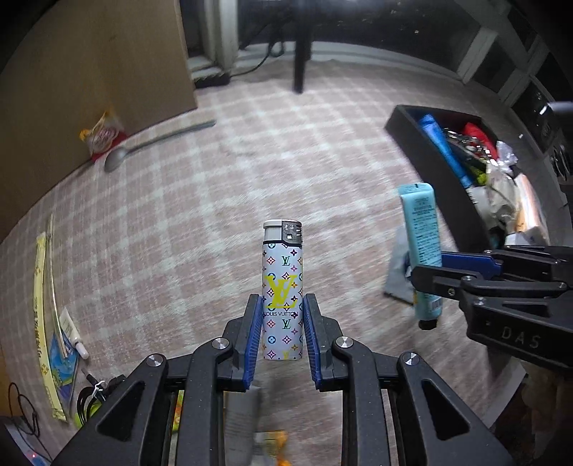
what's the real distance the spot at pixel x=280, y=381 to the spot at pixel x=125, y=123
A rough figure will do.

336mm

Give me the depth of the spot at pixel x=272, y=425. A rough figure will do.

Depth: 137mm.

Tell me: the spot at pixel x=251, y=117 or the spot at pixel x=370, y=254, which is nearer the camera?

The spot at pixel x=370, y=254 is closer.

